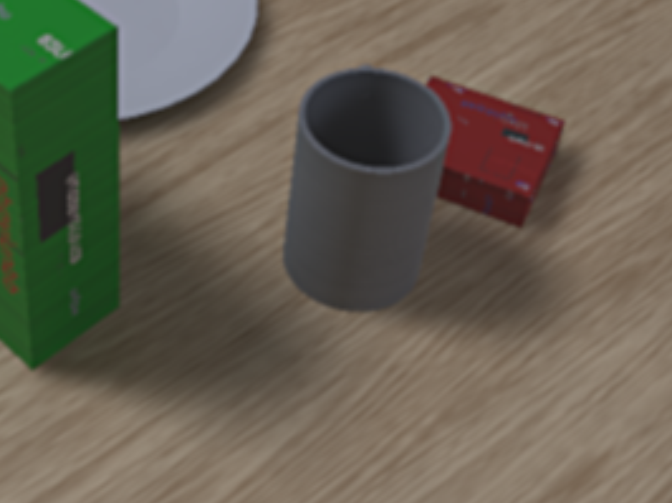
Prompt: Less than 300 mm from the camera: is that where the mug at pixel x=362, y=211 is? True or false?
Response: false

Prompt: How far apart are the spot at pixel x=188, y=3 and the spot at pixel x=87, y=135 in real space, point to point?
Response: approximately 314 mm

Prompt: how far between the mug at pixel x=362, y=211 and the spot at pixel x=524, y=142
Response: approximately 165 mm

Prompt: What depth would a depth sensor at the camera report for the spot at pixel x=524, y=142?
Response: approximately 873 mm

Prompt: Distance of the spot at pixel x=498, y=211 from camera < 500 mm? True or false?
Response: false

